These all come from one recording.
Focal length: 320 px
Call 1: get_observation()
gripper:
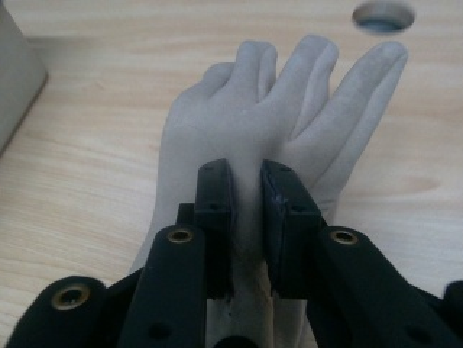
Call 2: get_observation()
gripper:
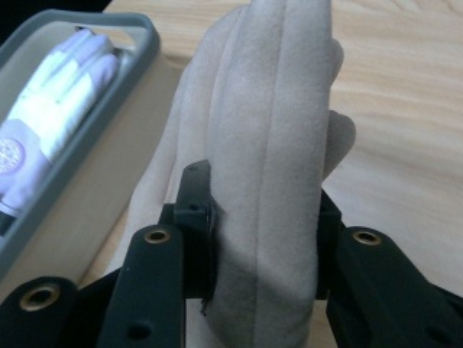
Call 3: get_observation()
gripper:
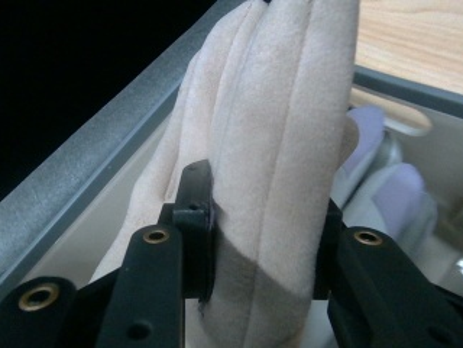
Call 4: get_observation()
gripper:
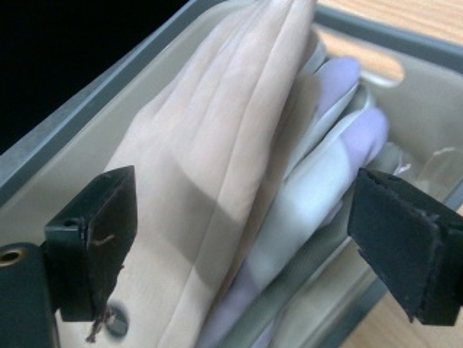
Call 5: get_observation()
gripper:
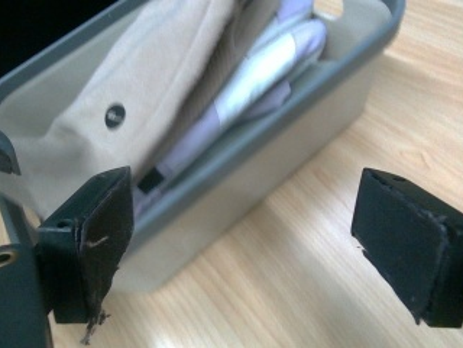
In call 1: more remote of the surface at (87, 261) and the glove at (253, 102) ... the surface at (87, 261)
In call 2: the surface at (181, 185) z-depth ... 8.8 cm
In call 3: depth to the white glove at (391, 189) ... 14.6 cm
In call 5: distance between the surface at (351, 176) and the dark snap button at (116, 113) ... 16.8 cm
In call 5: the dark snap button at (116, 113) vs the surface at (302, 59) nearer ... the dark snap button at (116, 113)
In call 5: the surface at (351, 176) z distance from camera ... 23.6 cm
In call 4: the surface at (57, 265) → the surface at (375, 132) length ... 14.1 cm
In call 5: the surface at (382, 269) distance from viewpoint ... 8.7 cm
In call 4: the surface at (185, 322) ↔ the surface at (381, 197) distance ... 8.2 cm
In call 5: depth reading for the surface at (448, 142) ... 23.6 cm
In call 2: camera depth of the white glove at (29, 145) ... 24.0 cm
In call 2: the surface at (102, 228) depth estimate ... 25.7 cm
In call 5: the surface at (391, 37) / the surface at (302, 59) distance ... 5.1 cm
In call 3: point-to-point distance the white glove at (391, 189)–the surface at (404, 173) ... 1.2 cm
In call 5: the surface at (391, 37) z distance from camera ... 19.1 cm
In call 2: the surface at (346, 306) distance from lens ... 6.6 cm
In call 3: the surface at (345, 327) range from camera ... 6.5 cm
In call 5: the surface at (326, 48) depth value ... 27.1 cm
